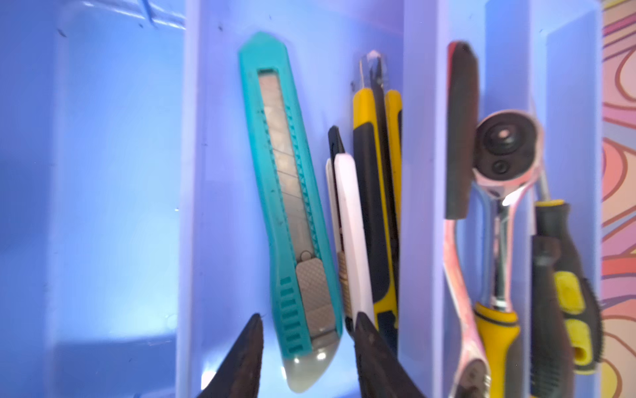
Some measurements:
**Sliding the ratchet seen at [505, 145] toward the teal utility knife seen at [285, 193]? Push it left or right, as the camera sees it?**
left

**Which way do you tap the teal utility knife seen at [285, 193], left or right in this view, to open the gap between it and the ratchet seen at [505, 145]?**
left

